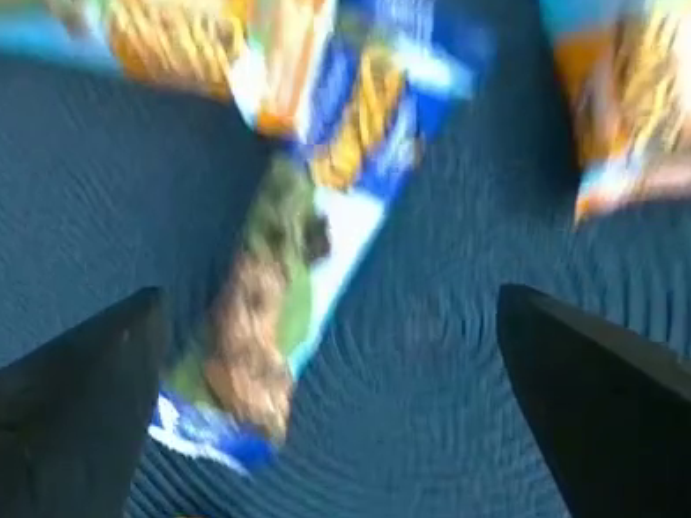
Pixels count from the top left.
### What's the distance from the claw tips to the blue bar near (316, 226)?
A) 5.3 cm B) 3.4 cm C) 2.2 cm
B

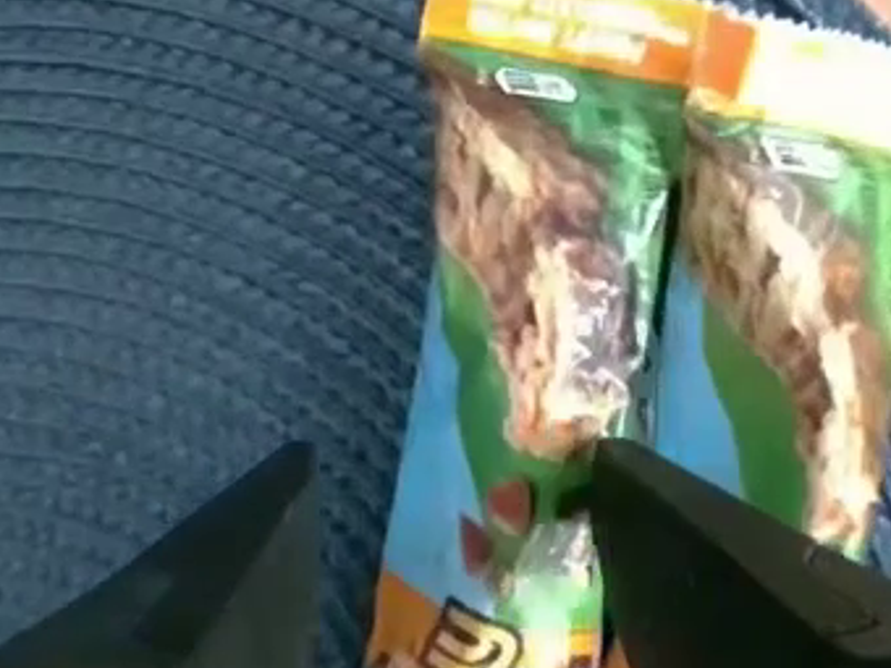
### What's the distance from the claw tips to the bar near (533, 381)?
1.5 cm

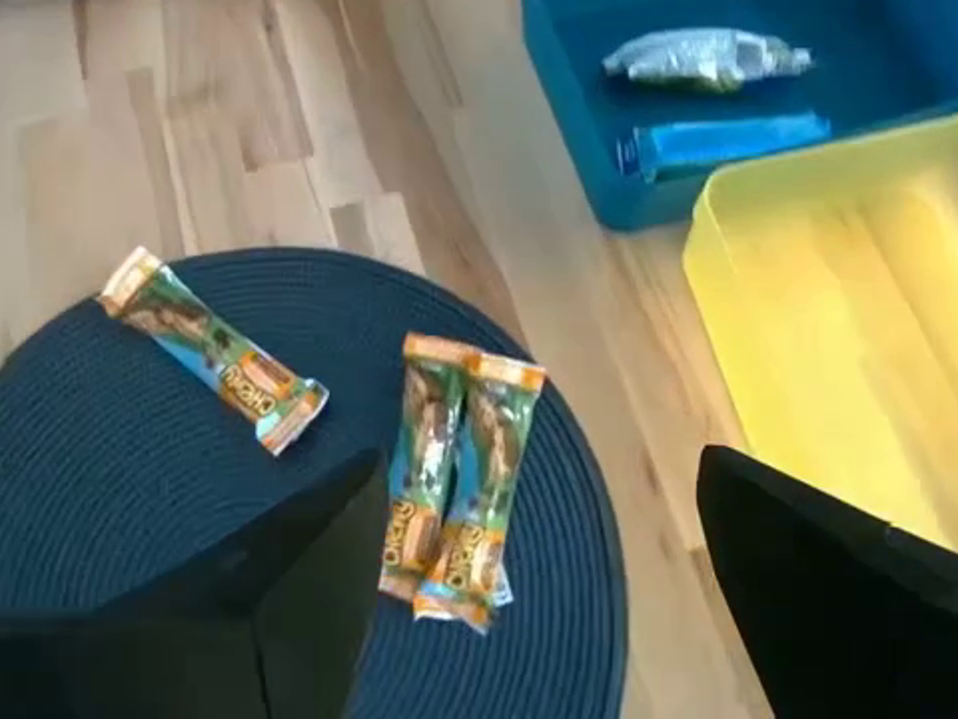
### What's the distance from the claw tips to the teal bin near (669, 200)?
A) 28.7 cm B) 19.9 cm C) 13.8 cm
A

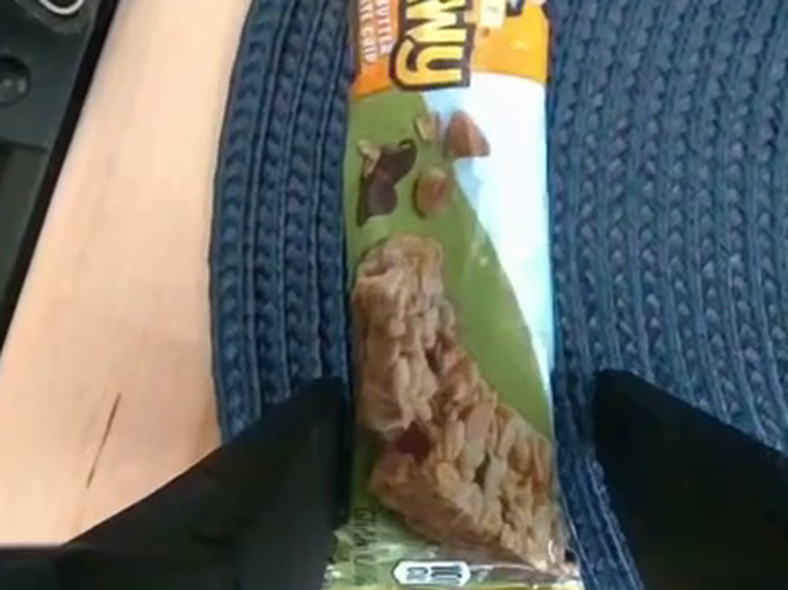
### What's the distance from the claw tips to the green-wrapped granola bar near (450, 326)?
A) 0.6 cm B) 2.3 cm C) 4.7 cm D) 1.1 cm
B

